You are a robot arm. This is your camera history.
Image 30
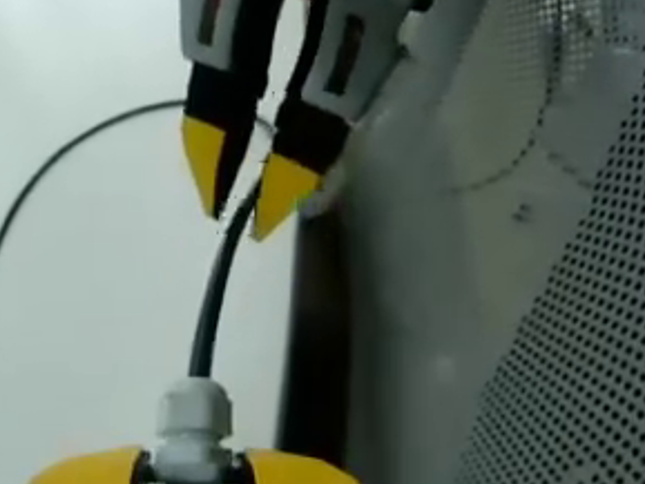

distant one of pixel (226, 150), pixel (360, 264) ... pixel (360, 264)
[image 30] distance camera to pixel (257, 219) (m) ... 0.189
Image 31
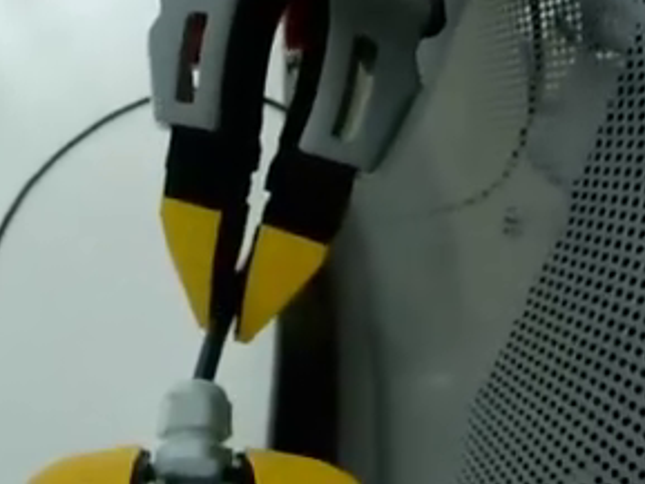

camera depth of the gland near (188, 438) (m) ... 0.107
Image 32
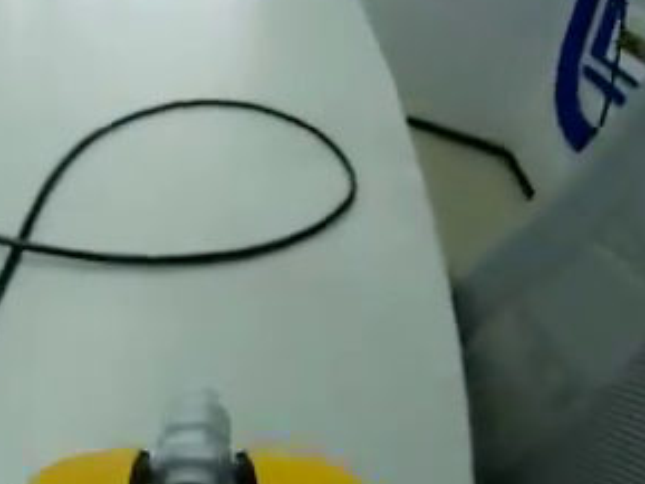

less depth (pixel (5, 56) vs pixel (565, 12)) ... pixel (5, 56)
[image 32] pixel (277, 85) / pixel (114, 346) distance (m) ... 0.397
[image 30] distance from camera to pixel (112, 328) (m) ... 0.278
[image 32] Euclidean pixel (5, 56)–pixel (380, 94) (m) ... 0.474
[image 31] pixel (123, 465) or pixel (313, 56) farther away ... pixel (313, 56)
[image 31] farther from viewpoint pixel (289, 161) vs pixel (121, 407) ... pixel (121, 407)
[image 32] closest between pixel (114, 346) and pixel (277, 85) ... pixel (114, 346)
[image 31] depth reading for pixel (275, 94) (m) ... 0.430
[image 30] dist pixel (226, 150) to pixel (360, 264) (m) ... 0.138
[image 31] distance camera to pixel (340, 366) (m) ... 0.264
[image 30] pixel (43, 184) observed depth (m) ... 0.375
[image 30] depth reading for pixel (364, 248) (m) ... 0.300
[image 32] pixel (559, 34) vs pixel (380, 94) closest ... pixel (380, 94)
